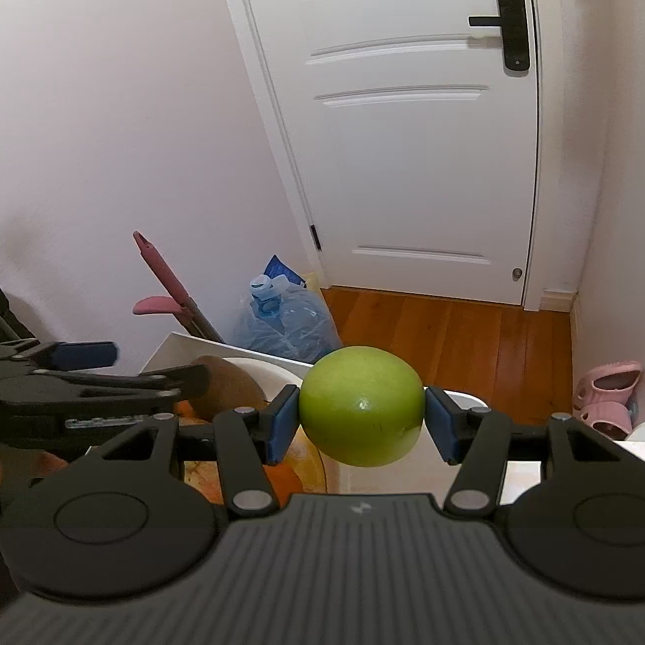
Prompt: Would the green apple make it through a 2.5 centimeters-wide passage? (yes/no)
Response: no

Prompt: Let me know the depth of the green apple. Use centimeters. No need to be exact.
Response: 11 centimeters

